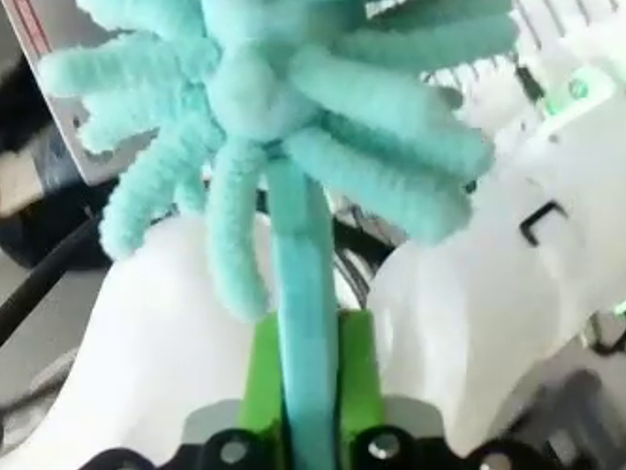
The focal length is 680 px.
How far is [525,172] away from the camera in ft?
1.355

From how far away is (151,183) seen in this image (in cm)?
11.4

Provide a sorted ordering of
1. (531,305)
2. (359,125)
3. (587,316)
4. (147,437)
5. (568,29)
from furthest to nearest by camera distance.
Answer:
(568,29) > (587,316) > (531,305) > (147,437) > (359,125)

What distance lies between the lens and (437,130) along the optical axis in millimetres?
98

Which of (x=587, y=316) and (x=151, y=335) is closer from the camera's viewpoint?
(x=151, y=335)

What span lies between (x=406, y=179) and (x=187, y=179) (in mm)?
37

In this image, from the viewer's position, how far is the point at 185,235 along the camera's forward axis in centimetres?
30.7

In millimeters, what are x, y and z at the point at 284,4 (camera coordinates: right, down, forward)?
(-4, -33, 94)

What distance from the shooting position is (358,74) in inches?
3.81

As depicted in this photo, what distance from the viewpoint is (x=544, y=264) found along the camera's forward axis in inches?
14.87

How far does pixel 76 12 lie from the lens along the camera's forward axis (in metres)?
0.966

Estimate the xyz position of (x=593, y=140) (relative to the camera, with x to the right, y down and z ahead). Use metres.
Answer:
(0.184, -0.060, 0.419)

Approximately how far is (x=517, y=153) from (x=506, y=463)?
14.62 inches

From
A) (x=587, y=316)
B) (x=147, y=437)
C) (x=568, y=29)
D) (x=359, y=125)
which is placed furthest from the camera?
(x=568, y=29)

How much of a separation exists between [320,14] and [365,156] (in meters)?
0.022

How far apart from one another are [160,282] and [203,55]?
0.675ft

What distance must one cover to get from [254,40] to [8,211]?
1.604 m

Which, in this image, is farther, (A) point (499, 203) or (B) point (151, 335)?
(A) point (499, 203)

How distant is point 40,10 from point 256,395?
0.965m

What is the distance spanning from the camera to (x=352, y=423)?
0.111 meters

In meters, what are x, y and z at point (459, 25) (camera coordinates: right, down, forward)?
(0.024, -0.033, 0.103)

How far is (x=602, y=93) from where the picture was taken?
460 mm

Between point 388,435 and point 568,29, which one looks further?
point 568,29
